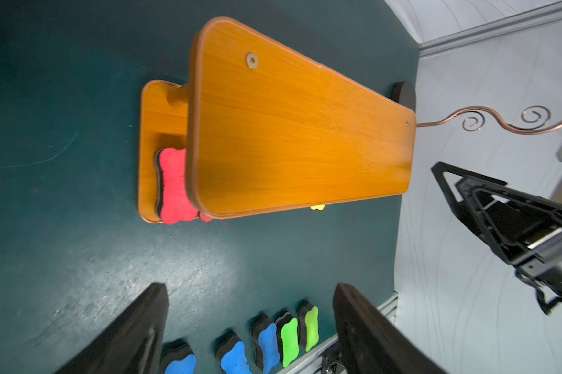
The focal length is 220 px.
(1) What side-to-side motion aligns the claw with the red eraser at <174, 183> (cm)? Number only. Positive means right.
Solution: -7.5
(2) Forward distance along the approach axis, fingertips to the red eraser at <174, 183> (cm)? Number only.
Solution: 12.4
